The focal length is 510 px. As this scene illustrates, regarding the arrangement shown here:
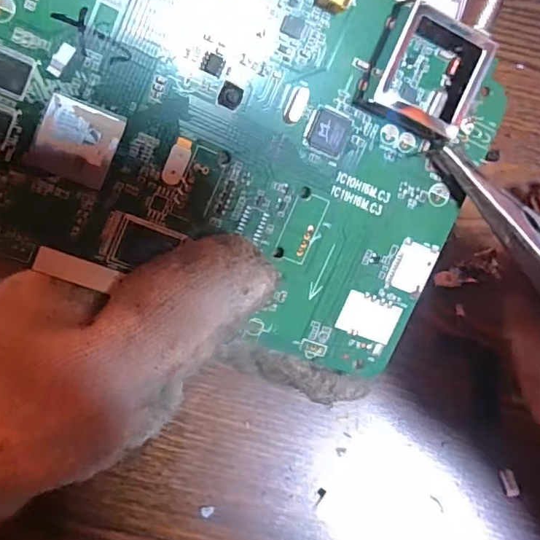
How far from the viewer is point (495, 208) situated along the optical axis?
15.6 cm

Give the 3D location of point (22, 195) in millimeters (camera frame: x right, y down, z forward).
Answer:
(-63, -19, 125)

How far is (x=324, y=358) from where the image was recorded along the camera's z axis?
16.6cm

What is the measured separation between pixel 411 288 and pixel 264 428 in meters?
0.11

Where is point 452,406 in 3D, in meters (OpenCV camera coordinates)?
(0.084, 0.062, 0.261)

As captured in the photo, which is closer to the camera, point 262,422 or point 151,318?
point 151,318

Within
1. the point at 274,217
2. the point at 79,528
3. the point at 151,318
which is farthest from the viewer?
the point at 79,528

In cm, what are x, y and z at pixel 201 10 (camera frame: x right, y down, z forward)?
(-1.7, -6.7, 12.4)

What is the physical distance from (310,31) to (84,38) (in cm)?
5.9

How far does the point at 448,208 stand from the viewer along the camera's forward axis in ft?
0.54

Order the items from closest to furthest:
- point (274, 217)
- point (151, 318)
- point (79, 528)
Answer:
point (151, 318) → point (274, 217) → point (79, 528)

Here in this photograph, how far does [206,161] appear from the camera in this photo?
13.6 cm

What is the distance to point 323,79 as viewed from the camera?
13.9cm

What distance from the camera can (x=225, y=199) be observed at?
0.14m

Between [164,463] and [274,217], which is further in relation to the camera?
[164,463]

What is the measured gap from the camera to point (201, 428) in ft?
0.81

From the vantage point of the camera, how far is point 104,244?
0.13m

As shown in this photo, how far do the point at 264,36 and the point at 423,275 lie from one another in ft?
0.29

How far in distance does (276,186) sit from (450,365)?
0.528 feet

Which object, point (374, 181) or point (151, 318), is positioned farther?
point (374, 181)

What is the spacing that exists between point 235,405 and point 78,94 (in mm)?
170

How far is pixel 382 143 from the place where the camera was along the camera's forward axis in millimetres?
151

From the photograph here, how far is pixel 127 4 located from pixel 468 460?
24.1 cm
